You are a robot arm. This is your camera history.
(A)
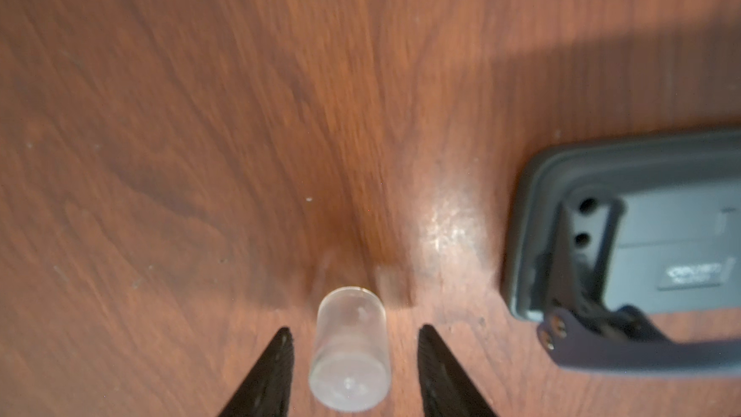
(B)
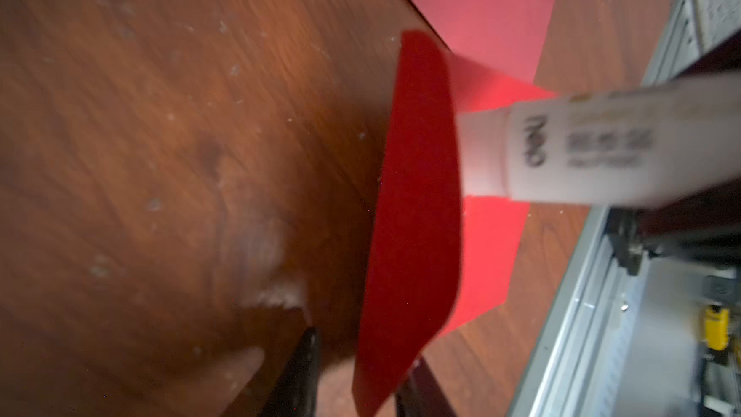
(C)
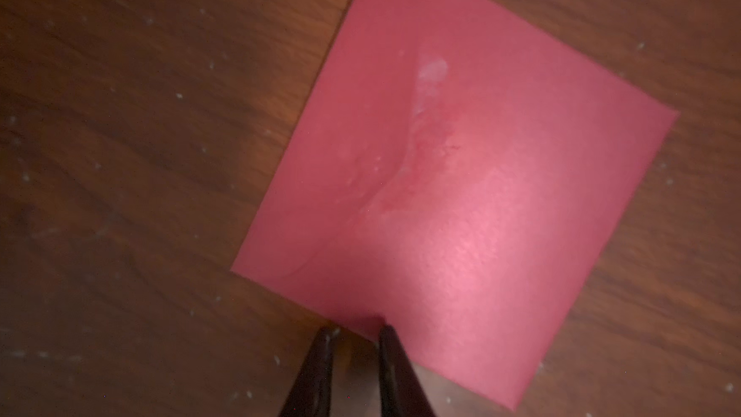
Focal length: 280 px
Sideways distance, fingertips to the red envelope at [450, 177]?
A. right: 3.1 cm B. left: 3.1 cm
A.
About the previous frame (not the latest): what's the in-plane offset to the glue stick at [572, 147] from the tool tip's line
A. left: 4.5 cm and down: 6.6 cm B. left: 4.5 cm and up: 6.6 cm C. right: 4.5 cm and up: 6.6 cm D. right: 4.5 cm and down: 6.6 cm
C.
